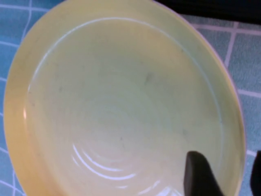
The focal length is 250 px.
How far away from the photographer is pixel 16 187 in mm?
292

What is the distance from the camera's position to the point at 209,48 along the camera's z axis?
0.524 ft

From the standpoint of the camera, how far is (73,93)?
22.6 cm

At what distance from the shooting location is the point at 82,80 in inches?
8.66

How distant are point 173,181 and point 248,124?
0.235 feet

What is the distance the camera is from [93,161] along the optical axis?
0.743 feet

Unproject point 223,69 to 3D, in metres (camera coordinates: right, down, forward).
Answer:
(0.060, -0.020, 0.157)

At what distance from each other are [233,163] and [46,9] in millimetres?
208

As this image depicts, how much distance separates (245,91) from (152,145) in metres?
0.082

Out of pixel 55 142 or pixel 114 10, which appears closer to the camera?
pixel 114 10

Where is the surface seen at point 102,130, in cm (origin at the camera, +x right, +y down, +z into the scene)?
(-2.2, 2.6, 21.9)

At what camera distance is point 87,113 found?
22.3 cm

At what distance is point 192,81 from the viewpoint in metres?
0.179

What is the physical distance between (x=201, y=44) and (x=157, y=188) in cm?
11.7

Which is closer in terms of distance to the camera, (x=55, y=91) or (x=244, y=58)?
(x=244, y=58)

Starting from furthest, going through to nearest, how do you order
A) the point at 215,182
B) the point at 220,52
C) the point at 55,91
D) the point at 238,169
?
the point at 55,91, the point at 220,52, the point at 238,169, the point at 215,182

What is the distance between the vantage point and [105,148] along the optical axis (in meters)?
0.219

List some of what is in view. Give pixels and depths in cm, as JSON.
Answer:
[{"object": "plate", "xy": [122, 102], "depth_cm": 20.7}]
